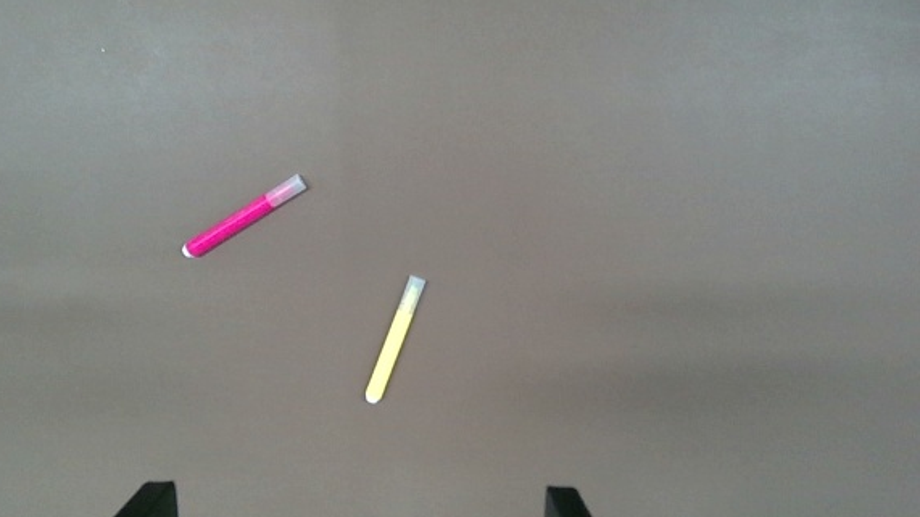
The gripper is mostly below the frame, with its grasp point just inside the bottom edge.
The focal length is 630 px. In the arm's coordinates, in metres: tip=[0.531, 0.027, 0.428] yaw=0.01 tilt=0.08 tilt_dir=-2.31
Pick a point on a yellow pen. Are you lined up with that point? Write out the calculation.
Yellow pen: pixel (413, 290)
Going straight down, the gripper lands at: (416, 257)
Error right in the image ≈ -0.003 m
Error up in the image ≈ -0.032 m
Image right, in the arm's axes = (cos(yaw), sin(yaw)) = (cos(0.01), sin(0.01)) = (1.000, 0.010)
Image up, in the arm's axes = (-sin(yaw), cos(yaw)) = (-0.010, 1.000)
Move = error right × image right + error up × image up = -0.003 × (1.000, 0.010) + (-0.032) × (-0.010, 1.000) = (-0.003, -0.032) m
Goal = tip + move = (0.531, 0.027) + (-0.003, -0.032) = (0.528, -0.005) m
Length of the move = √((-0.003)² + (-0.032)²) = 0.032 m
Lined up (within 0.02 m)? 0.032 ≥ 0.02, so no
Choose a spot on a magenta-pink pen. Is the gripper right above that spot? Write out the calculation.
Magenta-pink pen: pixel (281, 194)
Going straight down, the gripper lands at: (416, 257)
Error right in the image ≈ -0.124 m
Error up in the image ≈ 0.061 m
Image right, in the arm's axes = (cos(yaw), sin(yaw)) = (cos(0.01), sin(0.01)) = (1.000, 0.010)
Image up, in the arm's axes = (-sin(yaw), cos(yaw)) = (-0.010, 1.000)
Move = error right × image right + error up × image up = -0.124 × (1.000, 0.010) + 0.061 × (-0.010, 1.000) = (-0.125, 0.060) m
Goal = tip + move = (0.531, 0.027) + (-0.125, 0.060) = (0.406, 0.087) m
Length of the move = √((-0.125)² + 0.060²) = 0.139 m
Lined up (within 0.02 m)? 0.139 ≥ 0.02, so no
